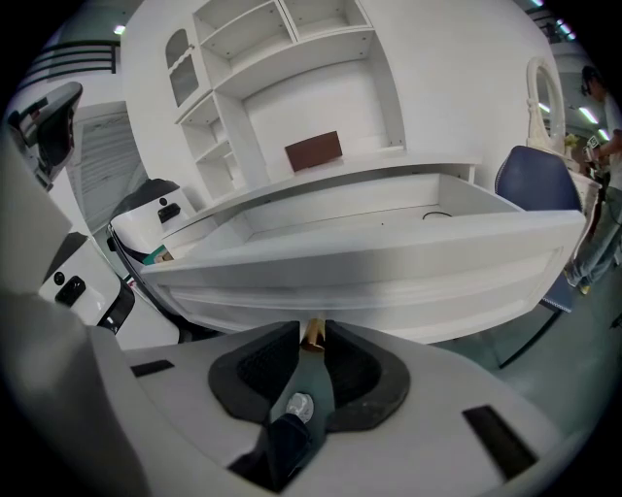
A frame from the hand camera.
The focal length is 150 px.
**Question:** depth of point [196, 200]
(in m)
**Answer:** ~0.988 m

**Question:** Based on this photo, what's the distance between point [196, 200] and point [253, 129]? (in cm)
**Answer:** ~74.9 cm

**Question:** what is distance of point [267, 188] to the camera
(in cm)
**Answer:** ~25.8 cm

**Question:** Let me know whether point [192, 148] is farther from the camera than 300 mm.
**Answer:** yes

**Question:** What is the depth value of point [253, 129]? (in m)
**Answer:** ~0.654 m

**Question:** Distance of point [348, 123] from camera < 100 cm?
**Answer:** yes

